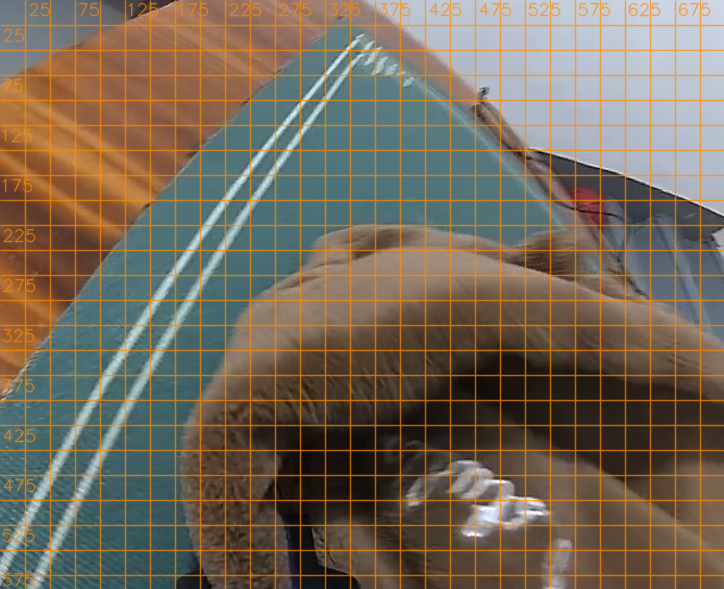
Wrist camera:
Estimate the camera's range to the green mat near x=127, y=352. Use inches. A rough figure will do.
about 7 inches
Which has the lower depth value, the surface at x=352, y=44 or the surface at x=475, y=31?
the surface at x=352, y=44
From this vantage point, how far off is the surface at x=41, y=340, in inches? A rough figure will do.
about 6 inches
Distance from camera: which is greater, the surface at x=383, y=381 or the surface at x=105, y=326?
the surface at x=105, y=326
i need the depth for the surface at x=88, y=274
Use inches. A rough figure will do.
about 7 inches
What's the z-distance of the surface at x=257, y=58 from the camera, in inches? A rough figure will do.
about 15 inches
